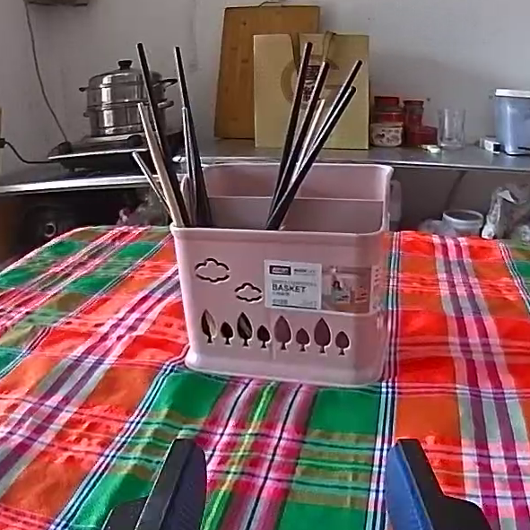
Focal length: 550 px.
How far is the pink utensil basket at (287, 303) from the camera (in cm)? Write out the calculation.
Physical size ≈ 14.4 cm
Opposite edges: (179, 272), (387, 275)
Size in the image = √((387 - 179)² + (275 - 272)²) = 208 px
Depth = focal length × physical size / size in the image = 550 × 14.4 / 208 = 38.1 cm
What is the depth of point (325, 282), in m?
0.358
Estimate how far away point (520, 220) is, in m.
1.538
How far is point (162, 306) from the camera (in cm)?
50.7
